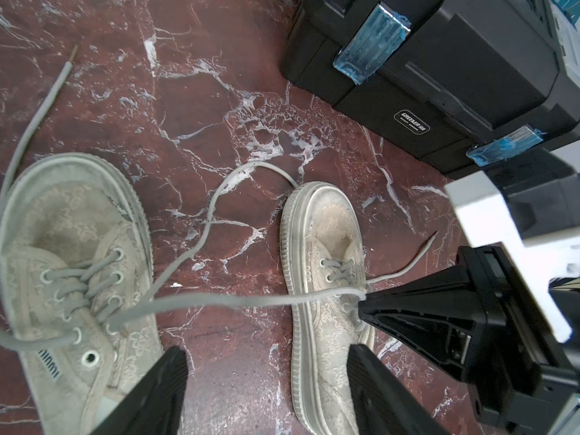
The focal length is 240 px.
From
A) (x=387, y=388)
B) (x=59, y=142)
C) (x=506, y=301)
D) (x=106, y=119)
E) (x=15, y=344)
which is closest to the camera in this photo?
(x=387, y=388)

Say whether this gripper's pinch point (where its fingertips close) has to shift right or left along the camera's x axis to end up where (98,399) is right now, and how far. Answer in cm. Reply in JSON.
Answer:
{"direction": "left", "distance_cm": 10.3}

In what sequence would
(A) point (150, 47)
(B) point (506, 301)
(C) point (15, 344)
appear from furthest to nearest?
1. (A) point (150, 47)
2. (B) point (506, 301)
3. (C) point (15, 344)

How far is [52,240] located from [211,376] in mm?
173

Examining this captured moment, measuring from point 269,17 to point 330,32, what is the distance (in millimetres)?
152

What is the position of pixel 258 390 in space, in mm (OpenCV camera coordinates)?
(-33, 164, 245)

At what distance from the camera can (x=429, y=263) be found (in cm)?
41.7

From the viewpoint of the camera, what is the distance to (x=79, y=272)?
0.502 ft

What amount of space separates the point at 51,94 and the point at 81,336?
210 millimetres

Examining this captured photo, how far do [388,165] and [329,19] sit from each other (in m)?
0.231

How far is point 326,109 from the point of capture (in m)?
0.379

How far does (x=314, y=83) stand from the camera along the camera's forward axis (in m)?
0.347

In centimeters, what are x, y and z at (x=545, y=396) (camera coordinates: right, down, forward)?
(13.0, 8.6, 13.8)

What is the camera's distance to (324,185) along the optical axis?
0.281 metres

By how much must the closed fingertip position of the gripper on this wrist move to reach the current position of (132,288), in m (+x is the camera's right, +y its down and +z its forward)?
(-0.106, -0.001, 0.073)

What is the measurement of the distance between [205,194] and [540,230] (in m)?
0.252

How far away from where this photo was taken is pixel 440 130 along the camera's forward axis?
1.251 ft

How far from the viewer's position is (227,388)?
232 mm

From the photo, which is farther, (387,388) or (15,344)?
(15,344)

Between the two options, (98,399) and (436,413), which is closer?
(98,399)

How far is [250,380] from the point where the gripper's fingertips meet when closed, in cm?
18.4

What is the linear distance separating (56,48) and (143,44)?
81 mm

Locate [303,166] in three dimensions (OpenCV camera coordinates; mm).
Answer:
(16, -65, 334)

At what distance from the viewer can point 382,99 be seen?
1.148ft

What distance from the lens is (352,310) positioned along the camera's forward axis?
0.796 ft

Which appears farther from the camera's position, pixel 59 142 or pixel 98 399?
pixel 59 142

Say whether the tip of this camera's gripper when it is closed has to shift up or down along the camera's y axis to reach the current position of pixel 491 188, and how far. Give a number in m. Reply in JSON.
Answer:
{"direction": "up", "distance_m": 0.064}
